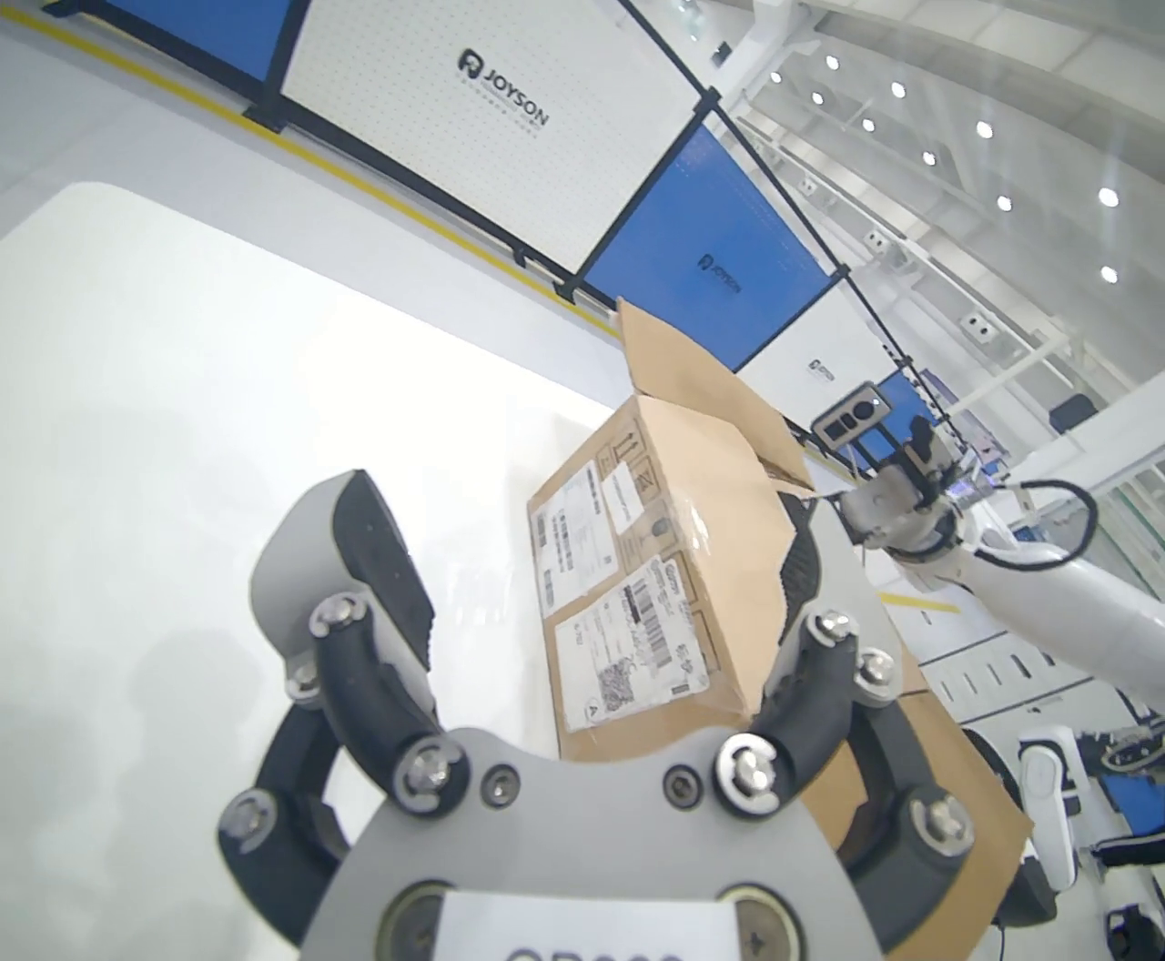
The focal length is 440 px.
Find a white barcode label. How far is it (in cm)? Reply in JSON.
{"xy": [629, 655], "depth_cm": 27.3}
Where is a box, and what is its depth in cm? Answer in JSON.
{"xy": [661, 535], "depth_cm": 28.1}
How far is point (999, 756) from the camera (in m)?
1.649
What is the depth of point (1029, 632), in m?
0.363
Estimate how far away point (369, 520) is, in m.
0.098
